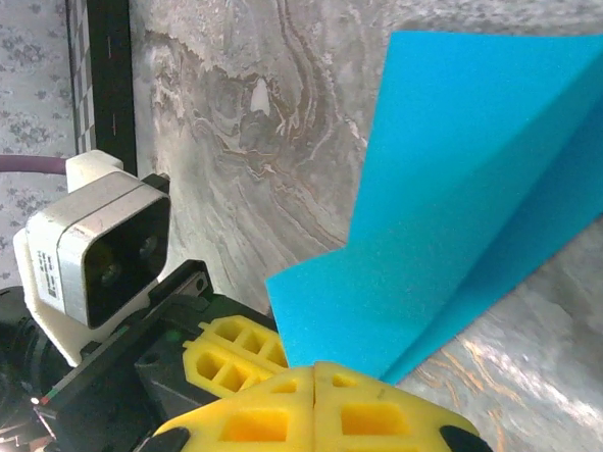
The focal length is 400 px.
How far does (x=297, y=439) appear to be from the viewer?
60 mm

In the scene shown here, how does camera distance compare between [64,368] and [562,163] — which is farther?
[64,368]

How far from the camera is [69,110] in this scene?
24.63 inches

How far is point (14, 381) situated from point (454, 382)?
0.20 metres

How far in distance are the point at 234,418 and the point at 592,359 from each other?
0.266 feet

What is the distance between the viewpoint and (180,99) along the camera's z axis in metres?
0.32

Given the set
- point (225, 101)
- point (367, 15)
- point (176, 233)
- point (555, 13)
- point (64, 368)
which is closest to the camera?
point (555, 13)

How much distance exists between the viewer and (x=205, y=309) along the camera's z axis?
17.8 centimetres

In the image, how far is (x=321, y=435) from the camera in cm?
6.2

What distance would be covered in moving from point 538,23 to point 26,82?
27.12 inches

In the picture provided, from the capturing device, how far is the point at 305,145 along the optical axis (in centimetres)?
17.8

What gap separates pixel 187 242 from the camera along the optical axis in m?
0.32

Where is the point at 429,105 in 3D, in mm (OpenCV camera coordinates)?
(39, -37, 121)

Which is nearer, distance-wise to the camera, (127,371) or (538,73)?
(538,73)

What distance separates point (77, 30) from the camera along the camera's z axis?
478 mm

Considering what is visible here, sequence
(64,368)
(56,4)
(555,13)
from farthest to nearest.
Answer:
(56,4) > (64,368) > (555,13)

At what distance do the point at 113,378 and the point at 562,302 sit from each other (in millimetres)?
152

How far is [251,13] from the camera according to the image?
212mm

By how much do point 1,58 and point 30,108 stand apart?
0.07 m

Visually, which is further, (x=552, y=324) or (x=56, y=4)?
(x=56, y=4)

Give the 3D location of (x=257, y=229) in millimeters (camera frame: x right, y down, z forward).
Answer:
(-24, 2, 221)

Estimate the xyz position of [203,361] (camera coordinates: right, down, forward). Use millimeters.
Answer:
(-39, 54, 157)

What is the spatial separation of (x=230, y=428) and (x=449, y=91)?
0.340ft
